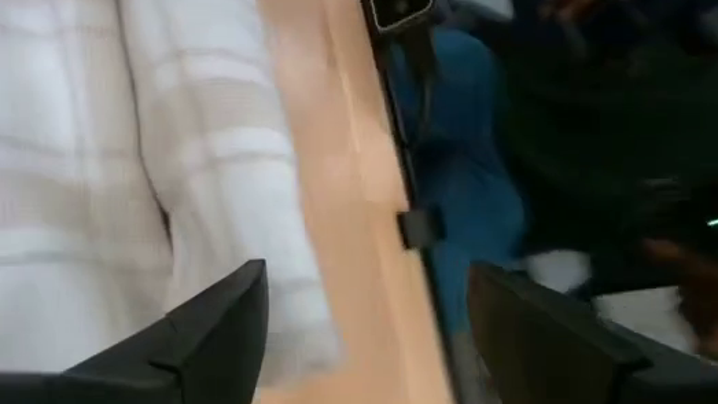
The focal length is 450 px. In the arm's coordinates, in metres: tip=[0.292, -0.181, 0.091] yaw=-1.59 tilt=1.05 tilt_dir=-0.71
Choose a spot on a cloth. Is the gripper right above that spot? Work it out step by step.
Cloth: at (84, 117)
Where the gripper would land: (176, 323)
Error right in the picture ≈ -0.047 m
Error up in the picture ≈ 0.067 m
Picture right, in the arm's axes = (cos(yaw), sin(yaw)) = (cos(-1.59), sin(-1.59)) = (-0.019, -1.000)
Picture up, in the arm's axes = (-sin(yaw), cos(yaw)) = (1.000, -0.019)
Move = error right · picture right + error up · picture up = -0.047 · (-0.019, -1.000) + 0.067 · (1.000, -0.019) = (0.068, 0.046) m
Goal = tip + move = (0.292, -0.181) + (0.068, 0.046) = (0.360, -0.135) m
Length of the move = √(0.068² + 0.046²) = 0.082 m
Lined up (within 0.02 m)? 0.082 ≥ 0.02, so no
